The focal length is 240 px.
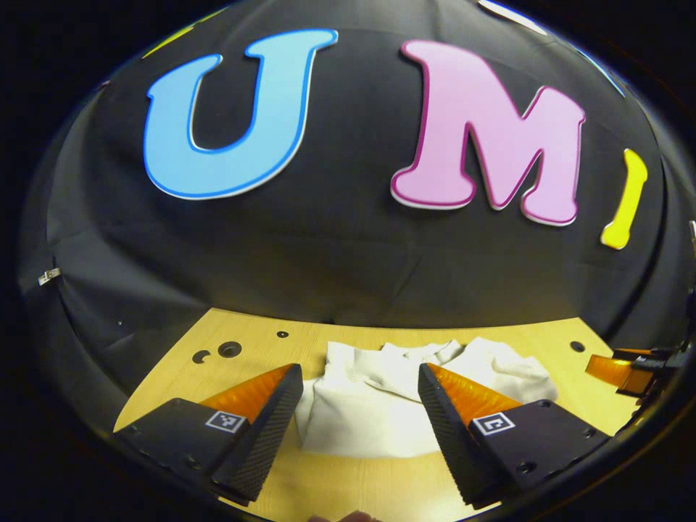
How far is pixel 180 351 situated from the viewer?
0.363m

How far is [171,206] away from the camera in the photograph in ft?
1.067

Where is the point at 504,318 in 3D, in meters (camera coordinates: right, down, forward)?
(0.349, 0.147, 0.421)

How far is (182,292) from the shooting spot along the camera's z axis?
46.3cm

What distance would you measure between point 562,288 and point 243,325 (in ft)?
2.409

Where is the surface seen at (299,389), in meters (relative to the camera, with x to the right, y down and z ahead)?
(-0.034, 0.097, 0.130)

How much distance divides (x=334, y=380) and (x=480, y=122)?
1.544 ft

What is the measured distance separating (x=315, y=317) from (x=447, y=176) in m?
0.387

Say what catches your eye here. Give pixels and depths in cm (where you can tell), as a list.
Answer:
- light wooden table (350, 486)
- white garment (373, 406): 24.6 cm

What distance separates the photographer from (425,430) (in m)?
0.205

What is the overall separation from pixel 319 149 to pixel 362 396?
0.378 metres

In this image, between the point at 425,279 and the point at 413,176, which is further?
the point at 425,279

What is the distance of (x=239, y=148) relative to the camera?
0.862 feet

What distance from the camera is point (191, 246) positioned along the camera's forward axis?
375 mm

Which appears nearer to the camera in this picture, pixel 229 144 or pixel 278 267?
pixel 229 144

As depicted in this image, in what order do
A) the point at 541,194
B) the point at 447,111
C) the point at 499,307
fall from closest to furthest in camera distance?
the point at 447,111 < the point at 541,194 < the point at 499,307

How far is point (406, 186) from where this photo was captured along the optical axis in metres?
0.279

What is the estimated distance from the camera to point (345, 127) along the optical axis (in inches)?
9.72
